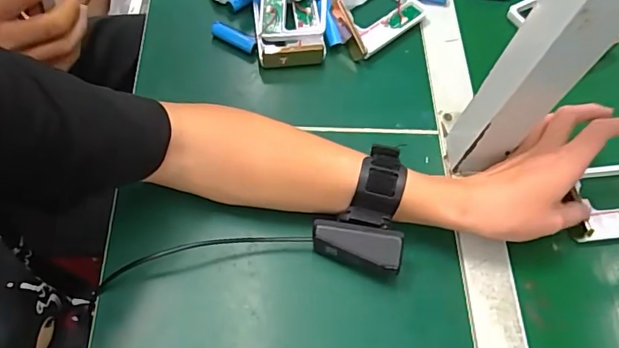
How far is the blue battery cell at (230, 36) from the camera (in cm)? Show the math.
Opposite edges: (210, 28), (255, 48)
True size ≈ 5.1 cm
Size in the image = √((255 - 210)² + (48 - 28)²) = 49 px
Focal length ≈ 470 px
Distance = focal length × true size / size in the image = 470 × 5.1 / 49 = 48.9 cm
